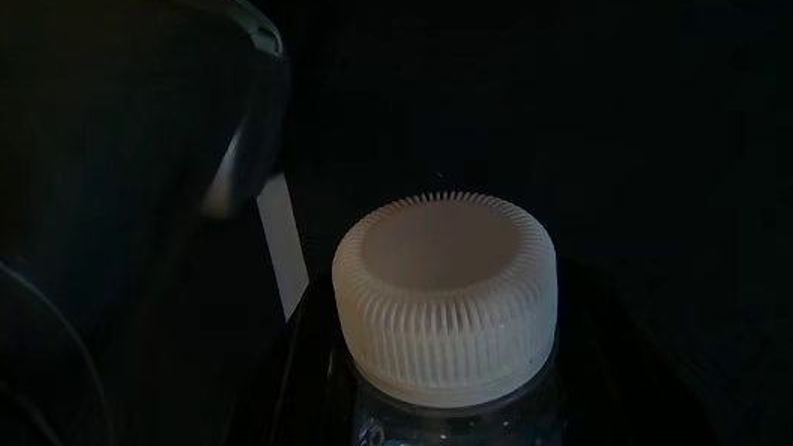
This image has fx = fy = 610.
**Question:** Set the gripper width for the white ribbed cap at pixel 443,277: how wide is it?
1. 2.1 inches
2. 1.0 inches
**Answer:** 2

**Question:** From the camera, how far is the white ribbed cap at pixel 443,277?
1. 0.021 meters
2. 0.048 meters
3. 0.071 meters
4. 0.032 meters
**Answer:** 3

